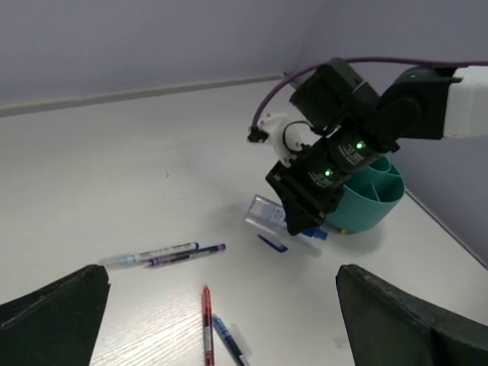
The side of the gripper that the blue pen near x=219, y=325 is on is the left.
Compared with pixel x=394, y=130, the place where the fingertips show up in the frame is lower.
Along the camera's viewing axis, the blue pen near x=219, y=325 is 47.7 cm out.
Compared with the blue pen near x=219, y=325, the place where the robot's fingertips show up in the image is higher.
